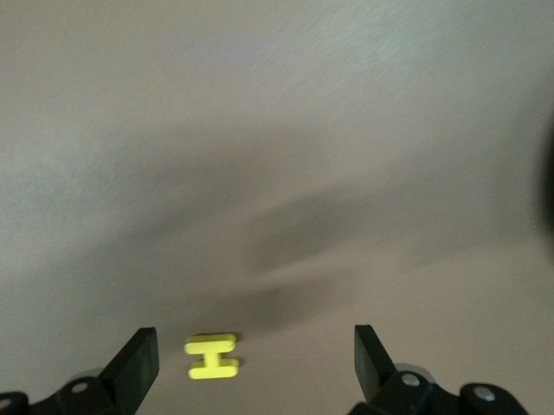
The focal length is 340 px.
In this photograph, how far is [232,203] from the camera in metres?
0.201

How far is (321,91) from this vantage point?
0.185 m

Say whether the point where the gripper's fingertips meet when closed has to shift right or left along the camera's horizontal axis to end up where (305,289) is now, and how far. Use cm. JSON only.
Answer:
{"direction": "right", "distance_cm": 2.8}

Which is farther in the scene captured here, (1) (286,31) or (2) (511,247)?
(2) (511,247)

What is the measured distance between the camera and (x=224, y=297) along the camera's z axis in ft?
0.714

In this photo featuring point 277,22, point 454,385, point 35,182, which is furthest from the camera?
point 454,385

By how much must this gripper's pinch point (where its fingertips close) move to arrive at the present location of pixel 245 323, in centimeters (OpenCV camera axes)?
(-1.2, 1.7, 6.0)

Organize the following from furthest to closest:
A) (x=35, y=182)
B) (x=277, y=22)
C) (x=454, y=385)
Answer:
(x=454, y=385) → (x=35, y=182) → (x=277, y=22)

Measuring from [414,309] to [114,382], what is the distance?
0.184 m

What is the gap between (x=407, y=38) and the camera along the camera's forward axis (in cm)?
17.9

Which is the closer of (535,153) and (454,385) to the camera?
(535,153)

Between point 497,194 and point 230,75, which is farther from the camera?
point 497,194

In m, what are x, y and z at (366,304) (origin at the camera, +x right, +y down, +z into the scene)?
(0.058, 0.064, 0.222)

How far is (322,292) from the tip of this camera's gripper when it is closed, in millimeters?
67

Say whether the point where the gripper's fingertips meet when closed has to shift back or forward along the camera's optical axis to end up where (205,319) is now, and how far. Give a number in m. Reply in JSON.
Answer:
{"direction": "forward", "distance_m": 0.058}

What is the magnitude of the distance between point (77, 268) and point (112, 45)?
135mm

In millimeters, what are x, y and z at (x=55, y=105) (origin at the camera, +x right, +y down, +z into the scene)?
(-124, -57, 184)

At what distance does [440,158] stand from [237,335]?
0.171 metres

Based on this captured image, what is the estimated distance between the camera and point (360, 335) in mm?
136

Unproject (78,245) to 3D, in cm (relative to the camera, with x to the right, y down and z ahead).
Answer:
(-12.4, 2.3, 20.6)

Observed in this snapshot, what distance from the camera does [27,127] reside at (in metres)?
0.187

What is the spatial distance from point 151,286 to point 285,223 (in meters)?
0.095

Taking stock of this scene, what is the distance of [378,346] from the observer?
0.416 ft

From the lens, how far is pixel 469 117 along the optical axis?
0.625ft

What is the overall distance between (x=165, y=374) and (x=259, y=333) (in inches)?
2.91

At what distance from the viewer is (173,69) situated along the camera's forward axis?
0.180 m

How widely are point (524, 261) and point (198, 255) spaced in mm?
210
